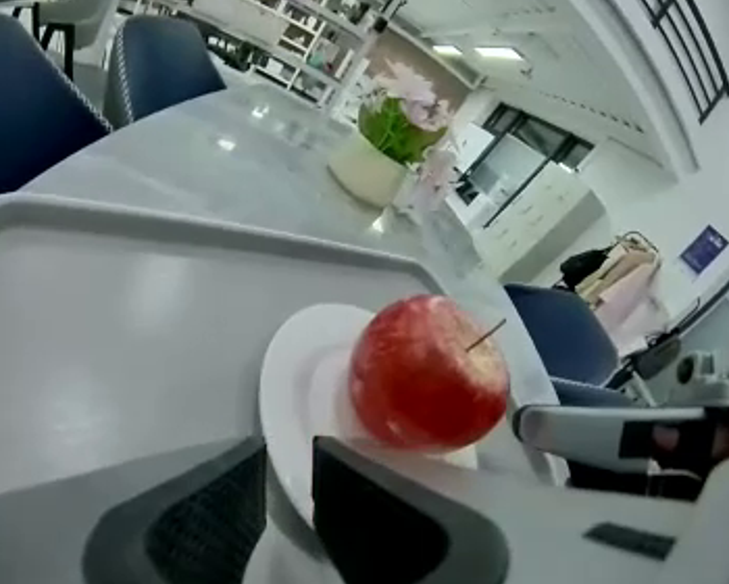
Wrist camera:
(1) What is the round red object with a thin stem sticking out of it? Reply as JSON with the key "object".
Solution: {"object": "apple"}
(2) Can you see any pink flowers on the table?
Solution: Yes, there are pink flowers in a pale pot on the table.
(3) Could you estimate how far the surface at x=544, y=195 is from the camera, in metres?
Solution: approximately 3.80 m
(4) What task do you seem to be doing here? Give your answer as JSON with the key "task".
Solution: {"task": "picking up an apple from a plate or placing it there"}
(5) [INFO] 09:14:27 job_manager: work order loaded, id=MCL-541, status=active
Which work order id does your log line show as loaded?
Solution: The loaded work order id is MCL-541.
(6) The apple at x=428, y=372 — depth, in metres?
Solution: approximately 0.14 m
